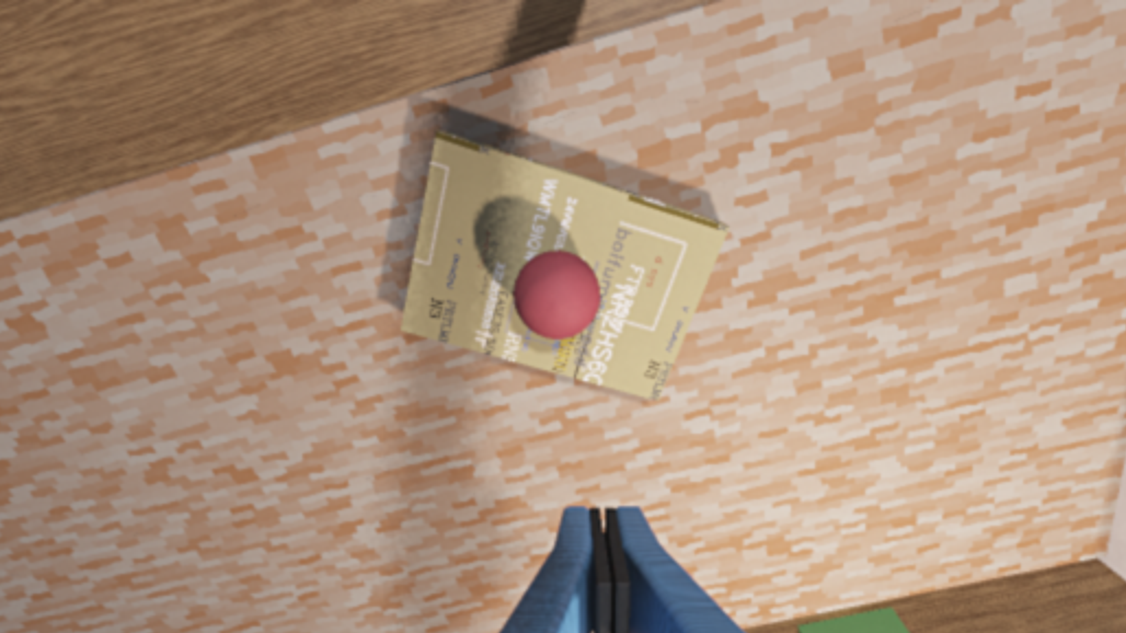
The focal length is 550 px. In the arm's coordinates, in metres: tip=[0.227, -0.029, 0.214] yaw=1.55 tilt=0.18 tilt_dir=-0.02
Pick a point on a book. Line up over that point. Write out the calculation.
Book: pixel (533, 215)
Going straight down, the gripper lands at: (575, 273)
Offset right in the image ≈ -0.032 m
Offset up in the image ≈ 0.032 m
Image right, in the arm's axes = (cos(yaw), sin(yaw)) = (cos(1.55), sin(1.55)) = (0.021, 1.000)
Image up, in the arm's axes = (-sin(yaw), cos(yaw)) = (-1.000, 0.021)
Move = offset right × image right + offset up × image up = -0.032 × (0.021, 1.000) + 0.032 × (-1.000, 0.021) = (-0.033, -0.031) m
New position = tip + move = (0.227, -0.029) + (-0.033, -0.031) = (0.194, -0.060) m
Length of the move = √((-0.033)² + (-0.031)²) = 0.045 m
Lined up before the move (within 0.02 m)? 0.045 ≥ 0.02, so no
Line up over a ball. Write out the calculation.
Ball: pixel (557, 294)
Going straight down, the gripper lands at: (575, 273)
Offset right in the image ≈ -0.013 m
Offset up in the image ≈ -0.013 m
Image right, in the arm's axes = (cos(yaw), sin(yaw)) = (cos(1.55), sin(1.55)) = (0.021, 1.000)
Image up, in the arm's axes = (-sin(yaw), cos(yaw)) = (-1.000, 0.021)
Move = offset right × image right + offset up × image up = -0.013 × (0.021, 1.000) + (-0.013) × (-1.000, 0.021) = (0.013, -0.013) m
New position = tip + move = (0.227, -0.029) + (0.013, -0.013) = (0.240, -0.042) m
Length of the move = √(0.013² + (-0.013)²) = 0.018 m
Lined up before the move (within 0.02 m)? 0.018 < 0.02, so yes
